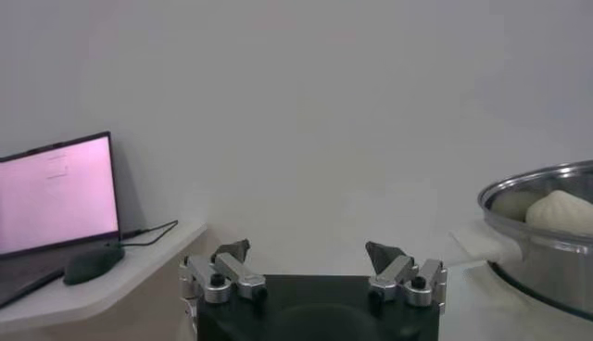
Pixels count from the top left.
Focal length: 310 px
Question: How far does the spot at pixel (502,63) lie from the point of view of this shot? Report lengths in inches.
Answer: Roughly 23.0 in.

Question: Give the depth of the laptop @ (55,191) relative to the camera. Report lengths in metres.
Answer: 0.691 m.

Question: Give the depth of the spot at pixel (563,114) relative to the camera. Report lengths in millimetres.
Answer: It's 582 mm away.

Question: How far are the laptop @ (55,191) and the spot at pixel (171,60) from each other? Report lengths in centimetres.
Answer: 40.2 cm or so.

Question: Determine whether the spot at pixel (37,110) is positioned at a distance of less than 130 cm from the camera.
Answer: Yep.

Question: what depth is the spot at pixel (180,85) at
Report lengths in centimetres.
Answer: About 67.4 cm from the camera.

